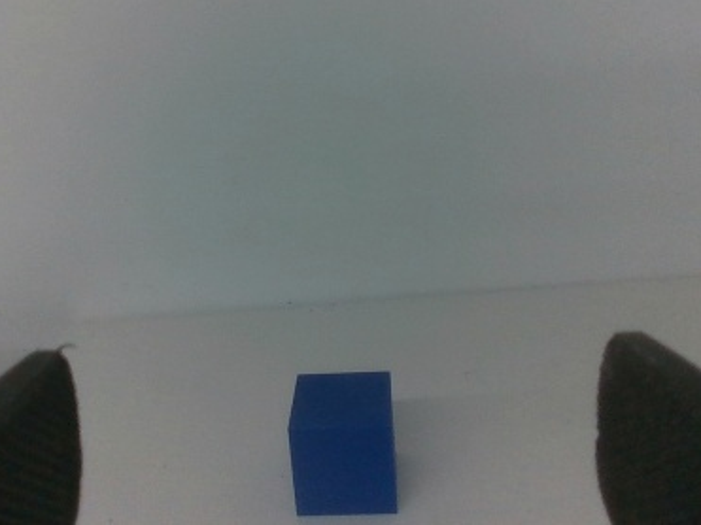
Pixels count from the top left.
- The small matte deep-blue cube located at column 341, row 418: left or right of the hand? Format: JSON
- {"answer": "right"}
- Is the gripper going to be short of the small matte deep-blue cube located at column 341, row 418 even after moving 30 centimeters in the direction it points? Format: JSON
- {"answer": false}
